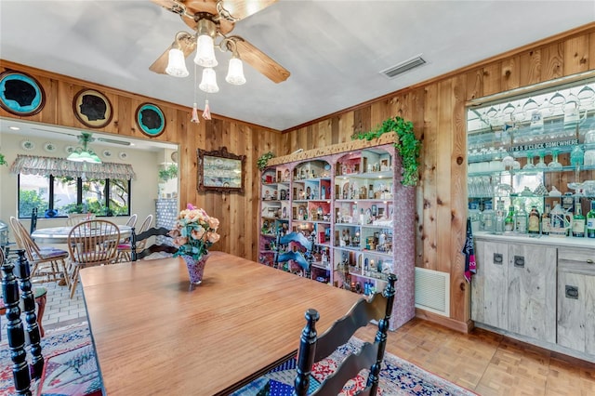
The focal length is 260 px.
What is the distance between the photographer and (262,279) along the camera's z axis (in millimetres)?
1730

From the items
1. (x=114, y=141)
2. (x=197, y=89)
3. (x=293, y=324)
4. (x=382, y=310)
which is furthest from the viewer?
(x=114, y=141)

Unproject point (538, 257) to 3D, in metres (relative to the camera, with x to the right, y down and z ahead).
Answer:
(2.08, 0.51, 2.23)

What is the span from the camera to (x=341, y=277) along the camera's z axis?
3279 mm

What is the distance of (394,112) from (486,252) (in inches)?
71.6

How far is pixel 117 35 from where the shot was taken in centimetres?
207

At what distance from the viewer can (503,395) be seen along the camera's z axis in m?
1.72

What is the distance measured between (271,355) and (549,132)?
315 centimetres

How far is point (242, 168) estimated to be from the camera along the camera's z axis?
420 centimetres

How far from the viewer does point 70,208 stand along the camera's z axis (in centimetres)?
614

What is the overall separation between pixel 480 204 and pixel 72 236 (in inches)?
193

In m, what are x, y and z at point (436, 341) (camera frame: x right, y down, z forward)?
(1.29, 1.33, 2.39)

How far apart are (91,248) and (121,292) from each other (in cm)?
265

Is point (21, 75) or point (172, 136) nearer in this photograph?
point (21, 75)

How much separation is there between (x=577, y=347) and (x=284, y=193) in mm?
3441

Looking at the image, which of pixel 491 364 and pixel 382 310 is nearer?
pixel 382 310

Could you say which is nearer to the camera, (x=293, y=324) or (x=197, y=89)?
(x=293, y=324)

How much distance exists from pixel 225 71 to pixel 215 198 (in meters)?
1.91

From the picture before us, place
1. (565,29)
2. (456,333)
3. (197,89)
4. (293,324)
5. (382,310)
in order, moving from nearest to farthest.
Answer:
1. (382,310)
2. (293,324)
3. (565,29)
4. (456,333)
5. (197,89)

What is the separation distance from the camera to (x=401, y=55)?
233 centimetres

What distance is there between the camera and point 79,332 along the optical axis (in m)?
2.48

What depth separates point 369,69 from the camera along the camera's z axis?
2582mm

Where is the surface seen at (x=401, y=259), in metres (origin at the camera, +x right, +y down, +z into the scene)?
(1.08, 0.64, 2.68)
